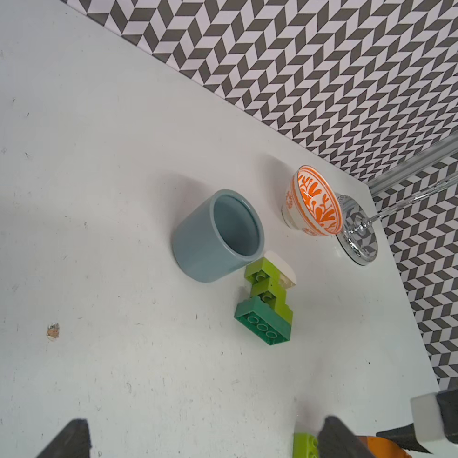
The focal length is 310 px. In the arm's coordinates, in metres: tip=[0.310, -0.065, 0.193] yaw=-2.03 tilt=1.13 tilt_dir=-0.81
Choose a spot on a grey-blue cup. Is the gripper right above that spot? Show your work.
Grey-blue cup: at (210, 239)
Going straight down, the gripper lands at: (40, 437)
Offset right in the picture ≈ 0.105 m
Offset up in the picture ≈ 0.158 m
Picture right, in the arm's axes = (cos(yaw), sin(yaw)) = (cos(-2.03), sin(-2.03)) = (-0.443, -0.896)
Picture up, in the arm's axes = (-sin(yaw), cos(yaw)) = (0.896, -0.443)
Move = offset right × picture right + offset up × picture up = 0.105 × (-0.443, -0.896) + 0.158 × (0.896, -0.443) = (0.095, -0.164) m
Goal = tip + move = (0.310, -0.065) + (0.095, -0.164) = (0.405, -0.229) m
Distance to move = √(0.095² + (-0.164)²) = 0.190 m
Lined up (within 0.02 m)? 0.190 ≥ 0.02, so no
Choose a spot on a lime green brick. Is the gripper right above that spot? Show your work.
Lime green brick: at (306, 456)
Going straight down, the gripper lands at: (40, 437)
Offset right in the picture ≈ 0.277 m
Offset up in the picture ≈ -0.012 m
Picture right, in the arm's axes = (cos(yaw), sin(yaw)) = (cos(-2.03), sin(-2.03)) = (-0.443, -0.896)
Picture up, in the arm's axes = (-sin(yaw), cos(yaw)) = (0.896, -0.443)
Move = offset right × picture right + offset up × picture up = 0.277 × (-0.443, -0.896) + (-0.012) × (0.896, -0.443) = (-0.133, -0.243) m
Goal = tip + move = (0.310, -0.065) + (-0.133, -0.243) = (0.177, -0.308) m
Distance to move = √((-0.133)² + (-0.243)²) = 0.277 m
Lined up (within 0.02 m)? 0.277 ≥ 0.02, so no
